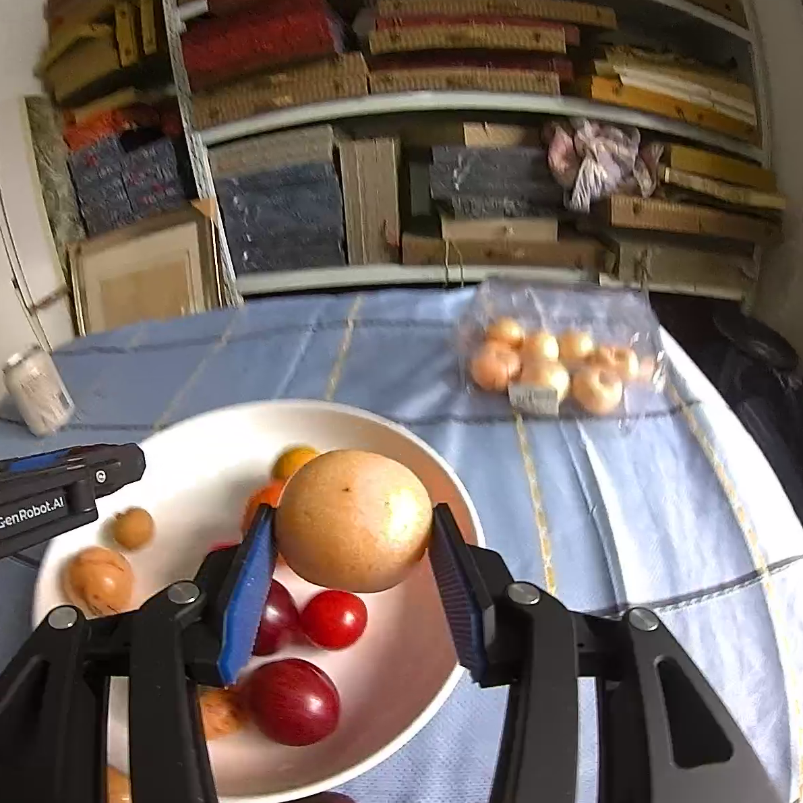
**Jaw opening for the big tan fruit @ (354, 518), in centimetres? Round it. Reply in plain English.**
Edge to edge, the big tan fruit @ (354, 518) spans 4 cm.

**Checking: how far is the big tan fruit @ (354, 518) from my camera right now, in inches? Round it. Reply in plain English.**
The depth of the big tan fruit @ (354, 518) is 4 in.

